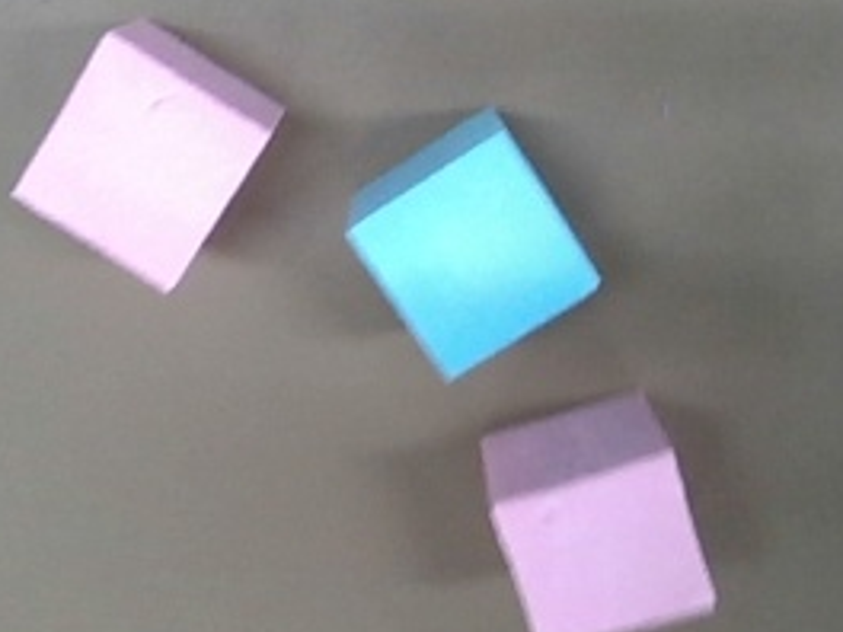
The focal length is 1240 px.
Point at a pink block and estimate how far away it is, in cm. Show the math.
Pixel: (145, 154)
Endpoints: (69, 101), (228, 201)
Size in pixels = sqrt((228 - 69)^2 + (201 - 101)^2) = 188 px
True size ≈ 5.9 cm
Distance = focal length * true size / size in pixels = 1240 * 5.9 / 188 = 38.9 cm
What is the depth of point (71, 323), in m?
0.47
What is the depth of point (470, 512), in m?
0.48
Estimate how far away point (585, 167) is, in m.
0.45
